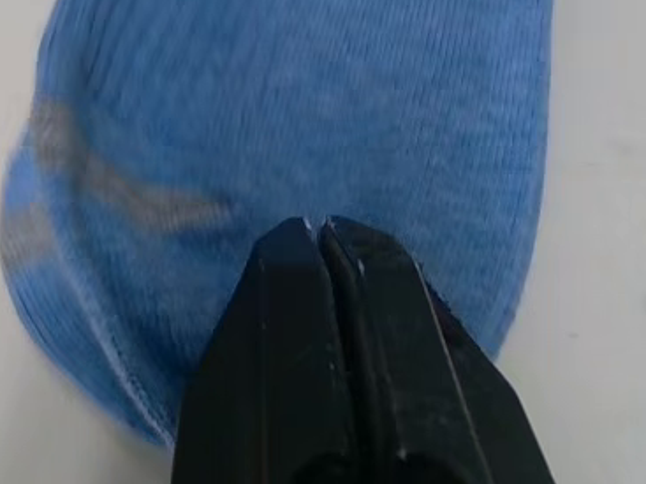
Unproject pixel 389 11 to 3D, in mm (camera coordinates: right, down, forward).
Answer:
(11, -38, 115)

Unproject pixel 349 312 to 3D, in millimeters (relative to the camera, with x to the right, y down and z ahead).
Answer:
(3, 7, 74)

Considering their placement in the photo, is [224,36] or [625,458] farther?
[224,36]

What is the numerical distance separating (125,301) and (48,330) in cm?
1.3

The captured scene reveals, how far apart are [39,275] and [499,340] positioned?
63 millimetres

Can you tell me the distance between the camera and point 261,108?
10.9 cm

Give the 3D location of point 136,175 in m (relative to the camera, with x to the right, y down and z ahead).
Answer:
(-0.028, -0.010, 0.102)

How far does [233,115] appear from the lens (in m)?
0.108

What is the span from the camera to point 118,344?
9.0 cm

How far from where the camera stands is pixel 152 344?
0.091m

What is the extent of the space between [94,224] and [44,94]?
0.96 inches

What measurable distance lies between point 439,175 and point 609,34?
0.039m

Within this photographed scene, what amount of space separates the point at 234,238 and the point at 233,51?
3.3cm

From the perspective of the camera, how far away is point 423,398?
0.207 ft

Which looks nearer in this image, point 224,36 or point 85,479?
point 85,479

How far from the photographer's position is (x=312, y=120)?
0.108 m

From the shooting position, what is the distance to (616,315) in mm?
98

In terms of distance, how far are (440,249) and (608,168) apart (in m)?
0.028

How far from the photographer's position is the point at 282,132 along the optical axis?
0.107 metres

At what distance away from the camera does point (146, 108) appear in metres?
0.106
